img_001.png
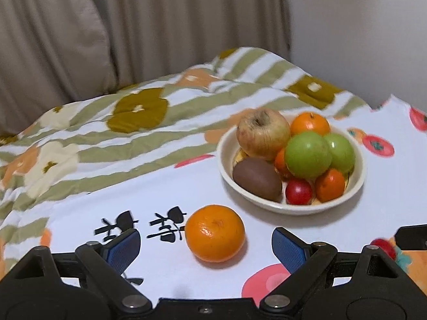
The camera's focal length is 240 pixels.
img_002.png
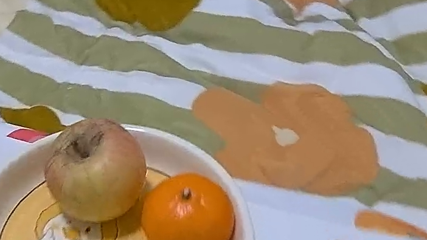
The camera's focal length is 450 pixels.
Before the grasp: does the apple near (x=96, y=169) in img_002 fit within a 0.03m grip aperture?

No

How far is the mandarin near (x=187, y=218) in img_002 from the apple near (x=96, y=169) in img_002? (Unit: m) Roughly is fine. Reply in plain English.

It's about 0.07m.

